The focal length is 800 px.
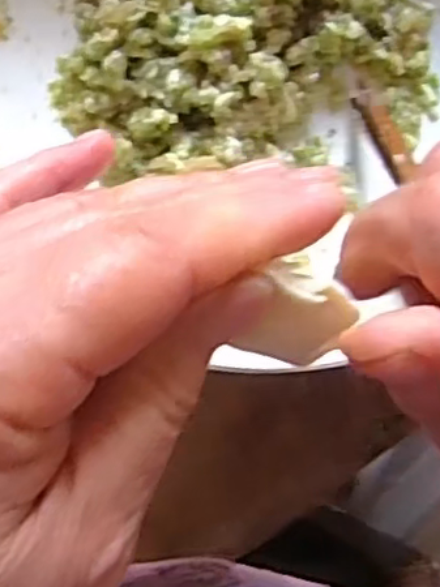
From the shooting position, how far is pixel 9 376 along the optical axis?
0.116m

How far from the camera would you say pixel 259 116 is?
27.8cm

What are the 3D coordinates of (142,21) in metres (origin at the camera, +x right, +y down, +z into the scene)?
(-0.028, -0.097, 0.275)

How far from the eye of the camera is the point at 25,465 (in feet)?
0.404

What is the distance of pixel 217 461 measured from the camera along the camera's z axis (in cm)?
30.0

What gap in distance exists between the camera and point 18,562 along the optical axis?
0.408 ft

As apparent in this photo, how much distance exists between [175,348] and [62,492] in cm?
3.0

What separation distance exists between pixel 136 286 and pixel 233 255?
20 mm

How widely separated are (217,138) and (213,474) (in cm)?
12.3

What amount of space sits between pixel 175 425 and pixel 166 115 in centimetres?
16.1

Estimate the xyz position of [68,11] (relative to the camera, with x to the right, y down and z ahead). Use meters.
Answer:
(-0.056, -0.105, 0.284)

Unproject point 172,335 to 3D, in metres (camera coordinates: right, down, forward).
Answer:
(-0.008, 0.007, 0.139)

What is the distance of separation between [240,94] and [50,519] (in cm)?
18.2

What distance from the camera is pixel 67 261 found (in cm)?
12.6

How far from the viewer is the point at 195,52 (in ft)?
0.877

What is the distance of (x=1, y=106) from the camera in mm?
259

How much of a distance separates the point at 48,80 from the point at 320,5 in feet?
0.335

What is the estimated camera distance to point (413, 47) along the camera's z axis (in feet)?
0.955
